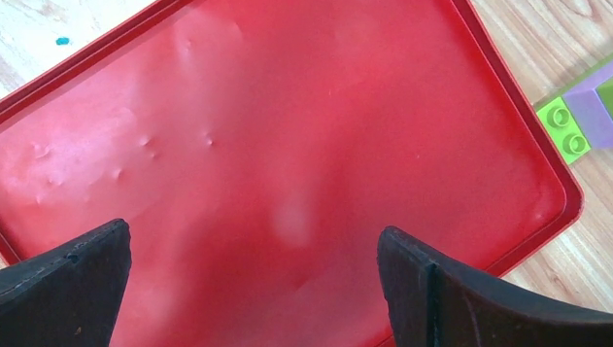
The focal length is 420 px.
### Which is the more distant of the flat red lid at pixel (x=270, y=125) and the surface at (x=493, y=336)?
flat red lid at pixel (x=270, y=125)

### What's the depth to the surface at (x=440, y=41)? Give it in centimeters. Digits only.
21.6

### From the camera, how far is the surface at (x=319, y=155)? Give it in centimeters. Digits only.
20.6

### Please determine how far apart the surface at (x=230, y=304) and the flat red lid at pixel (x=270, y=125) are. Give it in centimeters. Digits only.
8.9

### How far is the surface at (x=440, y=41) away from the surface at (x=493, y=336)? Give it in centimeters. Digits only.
17.4

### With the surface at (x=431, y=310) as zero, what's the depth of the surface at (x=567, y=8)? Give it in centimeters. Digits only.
12.8

